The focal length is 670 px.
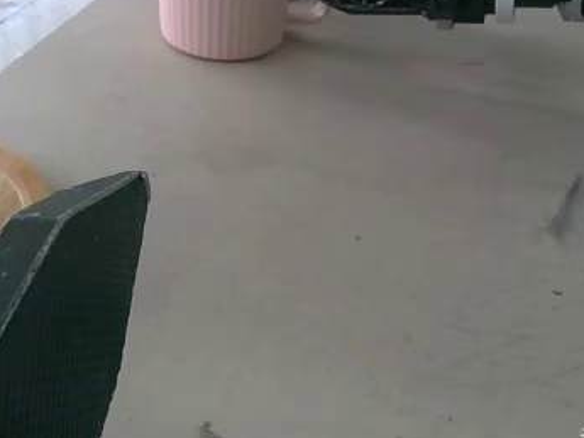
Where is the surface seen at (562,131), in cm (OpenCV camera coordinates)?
(14.6, -4.7, 35.0)

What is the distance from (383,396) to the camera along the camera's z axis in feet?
0.722

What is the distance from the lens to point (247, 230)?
10.92 inches

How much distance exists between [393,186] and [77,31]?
22.6 cm

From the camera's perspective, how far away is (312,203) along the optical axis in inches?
11.58

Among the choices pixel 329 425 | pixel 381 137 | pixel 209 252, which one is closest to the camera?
pixel 329 425

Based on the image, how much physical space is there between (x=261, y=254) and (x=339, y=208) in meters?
0.045

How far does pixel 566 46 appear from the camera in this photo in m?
0.438

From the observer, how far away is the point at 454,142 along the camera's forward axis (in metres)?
0.339

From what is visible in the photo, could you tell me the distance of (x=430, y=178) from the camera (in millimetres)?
314

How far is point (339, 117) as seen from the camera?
34.8 cm

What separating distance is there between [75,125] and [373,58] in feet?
0.593

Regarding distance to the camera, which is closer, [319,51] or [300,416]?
[300,416]

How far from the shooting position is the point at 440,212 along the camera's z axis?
296 mm

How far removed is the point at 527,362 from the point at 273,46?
0.242 meters

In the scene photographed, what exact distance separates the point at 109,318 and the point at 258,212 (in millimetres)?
201

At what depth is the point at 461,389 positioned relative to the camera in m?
0.223

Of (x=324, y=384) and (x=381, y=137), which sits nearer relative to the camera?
(x=324, y=384)

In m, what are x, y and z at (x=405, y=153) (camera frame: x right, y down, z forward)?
(0.056, -0.033, 0.329)

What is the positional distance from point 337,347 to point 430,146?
0.140 metres

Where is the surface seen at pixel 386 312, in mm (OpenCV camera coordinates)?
(35, 34, 248)

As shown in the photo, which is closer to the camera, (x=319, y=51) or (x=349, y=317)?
(x=349, y=317)

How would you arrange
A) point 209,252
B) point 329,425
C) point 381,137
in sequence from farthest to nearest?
point 381,137, point 209,252, point 329,425
